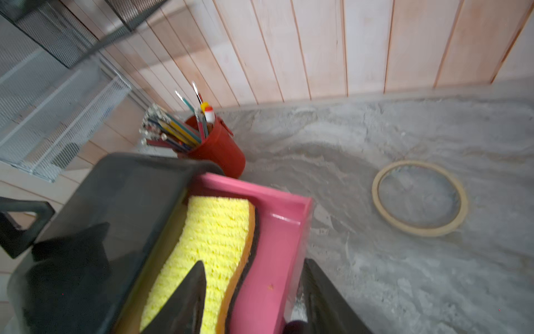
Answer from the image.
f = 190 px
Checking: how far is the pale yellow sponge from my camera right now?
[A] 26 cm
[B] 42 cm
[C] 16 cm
[C] 16 cm
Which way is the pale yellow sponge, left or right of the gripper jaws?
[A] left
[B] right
[A] left
